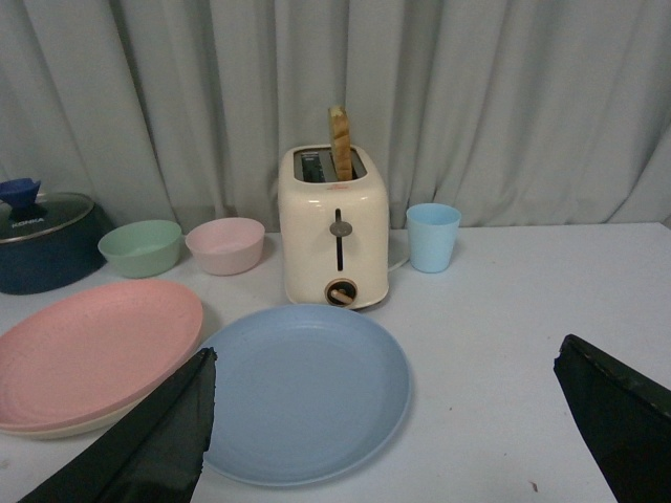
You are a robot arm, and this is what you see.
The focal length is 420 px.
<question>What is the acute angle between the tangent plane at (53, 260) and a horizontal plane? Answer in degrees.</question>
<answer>87 degrees.</answer>
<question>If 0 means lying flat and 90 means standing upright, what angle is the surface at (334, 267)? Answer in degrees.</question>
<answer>89 degrees.</answer>
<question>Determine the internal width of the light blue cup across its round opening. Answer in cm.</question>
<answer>7.1 centimetres.</answer>
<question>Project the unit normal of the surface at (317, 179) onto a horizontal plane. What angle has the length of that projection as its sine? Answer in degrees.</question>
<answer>2 degrees.</answer>
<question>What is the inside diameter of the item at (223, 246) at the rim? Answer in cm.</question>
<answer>10.8 centimetres.</answer>
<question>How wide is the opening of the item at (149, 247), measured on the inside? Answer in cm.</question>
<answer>10.8 centimetres.</answer>
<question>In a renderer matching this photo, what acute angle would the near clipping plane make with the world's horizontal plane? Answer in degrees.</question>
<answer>60 degrees.</answer>
